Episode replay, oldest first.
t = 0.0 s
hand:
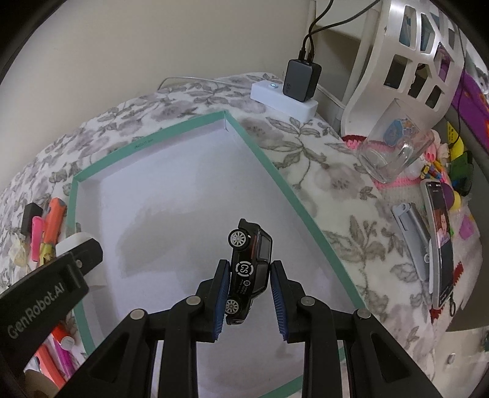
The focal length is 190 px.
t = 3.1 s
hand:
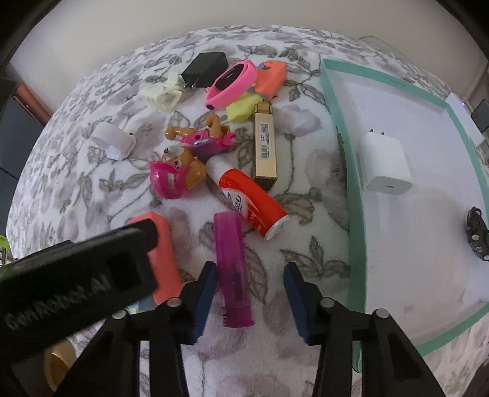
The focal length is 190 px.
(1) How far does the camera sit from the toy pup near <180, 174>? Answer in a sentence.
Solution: Along the camera's viewing axis, the toy pup near <180, 174> is 0.127 metres out.
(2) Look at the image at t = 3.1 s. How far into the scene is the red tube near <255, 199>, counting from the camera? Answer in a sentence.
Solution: The estimated depth of the red tube near <255, 199> from the camera is 0.118 metres.
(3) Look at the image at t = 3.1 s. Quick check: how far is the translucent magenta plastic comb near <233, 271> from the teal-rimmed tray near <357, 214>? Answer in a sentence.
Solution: The Euclidean distance from the translucent magenta plastic comb near <233, 271> to the teal-rimmed tray near <357, 214> measures 0.088 metres.
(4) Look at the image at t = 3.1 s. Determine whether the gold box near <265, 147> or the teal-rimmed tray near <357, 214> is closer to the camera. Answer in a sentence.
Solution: Between the gold box near <265, 147> and the teal-rimmed tray near <357, 214>, the one more in the foreground is the teal-rimmed tray.
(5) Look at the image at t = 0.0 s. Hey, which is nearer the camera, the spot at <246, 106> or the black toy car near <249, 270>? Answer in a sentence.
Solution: Depth-wise, of the spot at <246, 106> and the black toy car near <249, 270>, the nearer is the black toy car near <249, 270>.
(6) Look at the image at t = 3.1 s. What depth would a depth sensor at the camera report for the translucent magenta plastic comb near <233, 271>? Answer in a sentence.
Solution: The translucent magenta plastic comb near <233, 271> sits 0.113 metres from the camera.
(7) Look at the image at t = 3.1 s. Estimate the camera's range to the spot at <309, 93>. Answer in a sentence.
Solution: The spot at <309, 93> is at a depth of 0.184 metres.
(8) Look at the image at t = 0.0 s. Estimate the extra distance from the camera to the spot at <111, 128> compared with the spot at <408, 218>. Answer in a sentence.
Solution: The spot at <111, 128> sits deeper in the scene than the spot at <408, 218>, by 0.061 metres.
